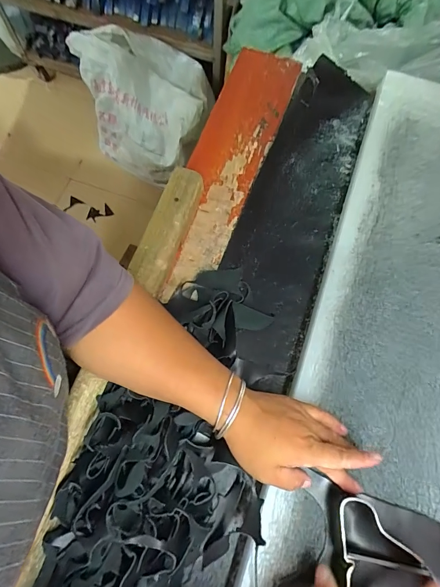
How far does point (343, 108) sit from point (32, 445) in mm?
627

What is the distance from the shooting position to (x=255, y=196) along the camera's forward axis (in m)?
0.512

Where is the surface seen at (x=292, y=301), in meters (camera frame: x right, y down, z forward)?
(0.099, 0.012, 0.476)

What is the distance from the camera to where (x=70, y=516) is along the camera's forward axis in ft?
1.138

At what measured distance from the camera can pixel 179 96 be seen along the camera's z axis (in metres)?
1.251

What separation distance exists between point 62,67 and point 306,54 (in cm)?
123.0

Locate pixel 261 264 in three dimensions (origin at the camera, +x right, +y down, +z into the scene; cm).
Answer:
(5.8, -4.0, 48.4)

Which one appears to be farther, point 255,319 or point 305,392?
point 255,319

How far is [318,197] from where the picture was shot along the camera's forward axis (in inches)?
20.85

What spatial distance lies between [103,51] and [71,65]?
1.466 ft

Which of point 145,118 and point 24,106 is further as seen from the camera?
point 24,106

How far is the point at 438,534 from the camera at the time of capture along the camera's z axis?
1.163 feet

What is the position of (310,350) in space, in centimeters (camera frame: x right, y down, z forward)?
(10.8, 6.9, 41.8)

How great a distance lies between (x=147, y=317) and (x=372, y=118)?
466mm

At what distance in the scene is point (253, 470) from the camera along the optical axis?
0.337 m

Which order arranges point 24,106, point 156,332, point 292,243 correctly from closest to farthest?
point 156,332 → point 292,243 → point 24,106

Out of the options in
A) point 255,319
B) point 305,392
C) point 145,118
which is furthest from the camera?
point 145,118

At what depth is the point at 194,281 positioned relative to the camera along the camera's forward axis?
0.454m

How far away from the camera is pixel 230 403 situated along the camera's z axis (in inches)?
13.28

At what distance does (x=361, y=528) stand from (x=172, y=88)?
1365 mm

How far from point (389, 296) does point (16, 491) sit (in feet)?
1.411

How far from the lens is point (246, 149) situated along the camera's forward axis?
1.726ft

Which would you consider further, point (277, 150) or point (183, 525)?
point (277, 150)
